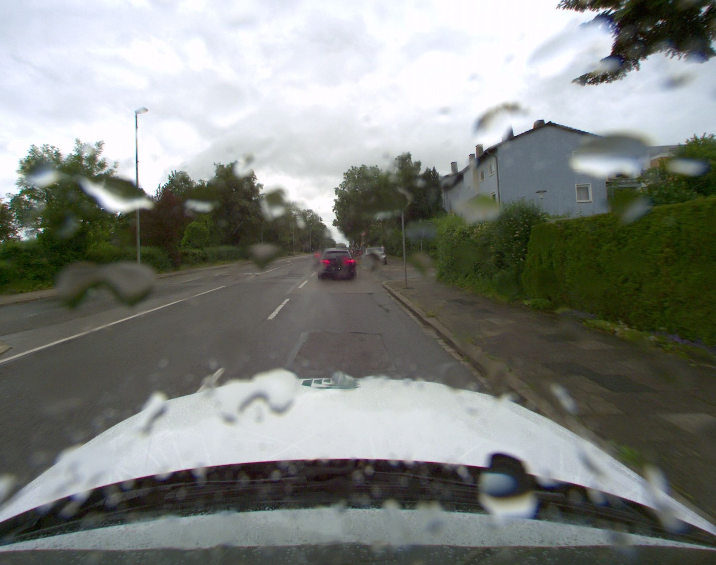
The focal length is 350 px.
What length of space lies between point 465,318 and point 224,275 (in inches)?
620

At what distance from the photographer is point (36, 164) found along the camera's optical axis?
49.7 feet

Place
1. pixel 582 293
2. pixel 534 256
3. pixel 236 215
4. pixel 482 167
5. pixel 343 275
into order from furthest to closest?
1. pixel 236 215
2. pixel 482 167
3. pixel 343 275
4. pixel 534 256
5. pixel 582 293

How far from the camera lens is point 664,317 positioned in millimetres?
5067

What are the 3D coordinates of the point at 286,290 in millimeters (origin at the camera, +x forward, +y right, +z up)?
(11953, -2488, -251)

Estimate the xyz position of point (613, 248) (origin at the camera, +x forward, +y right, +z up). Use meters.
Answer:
(5.79, 3.89, 0.54)

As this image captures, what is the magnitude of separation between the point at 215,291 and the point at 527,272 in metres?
9.38

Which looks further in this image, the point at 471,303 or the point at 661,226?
the point at 471,303

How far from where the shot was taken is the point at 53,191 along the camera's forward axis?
1511cm

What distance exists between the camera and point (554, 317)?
267 inches

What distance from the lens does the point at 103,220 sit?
1834 centimetres

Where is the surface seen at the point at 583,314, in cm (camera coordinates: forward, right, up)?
(643, 377, -49)

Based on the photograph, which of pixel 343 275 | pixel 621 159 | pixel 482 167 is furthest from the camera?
pixel 621 159

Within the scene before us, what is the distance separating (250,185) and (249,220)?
5870mm

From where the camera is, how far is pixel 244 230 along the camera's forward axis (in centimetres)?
4612

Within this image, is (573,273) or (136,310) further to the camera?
(136,310)

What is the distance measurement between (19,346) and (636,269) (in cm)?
942

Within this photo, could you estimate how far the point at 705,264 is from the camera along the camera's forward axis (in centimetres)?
444

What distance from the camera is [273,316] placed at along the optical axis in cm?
754

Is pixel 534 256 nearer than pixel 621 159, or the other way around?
pixel 534 256

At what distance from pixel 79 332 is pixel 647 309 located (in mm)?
9072

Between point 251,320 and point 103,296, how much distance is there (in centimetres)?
808

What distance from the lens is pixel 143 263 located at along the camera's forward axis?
23.4 m
